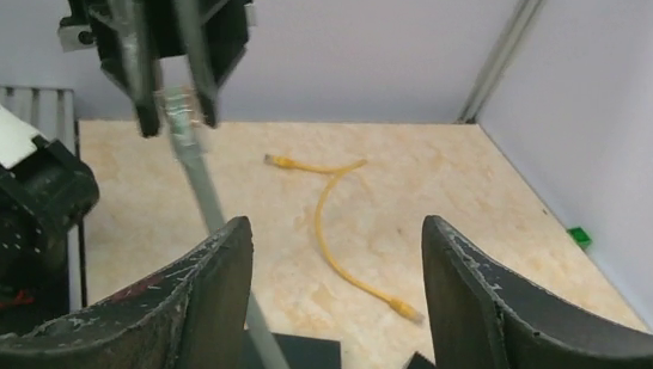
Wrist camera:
- Point <592, 164> — depth?
1. 576 millimeters
2. 821 millimeters
- 2
- I need the actual distance from point <378, 366> to point <307, 105>, not the on-screen one.
1. 484 millimeters
2. 296 millimeters
- 1
- Find the depth of point <172, 109>.
1. 152 millimeters
2. 107 millimeters
3. 75 millimeters
4. 216 millimeters
- 1
- Where along the depth axis is point <139, 350>, counting from the camera?
1. 24 millimeters
2. 40 millimeters
3. 68 millimeters
4. 14 millimeters
- 3
- how far point <349, 288> from point <139, 350>
1. 570 millimeters
2. 1182 millimeters
3. 396 millimeters
4. 821 millimeters
- 1
- Depth to point <349, 288>, please.
1. 1064 millimeters
2. 3067 millimeters
3. 1806 millimeters
4. 626 millimeters
- 4
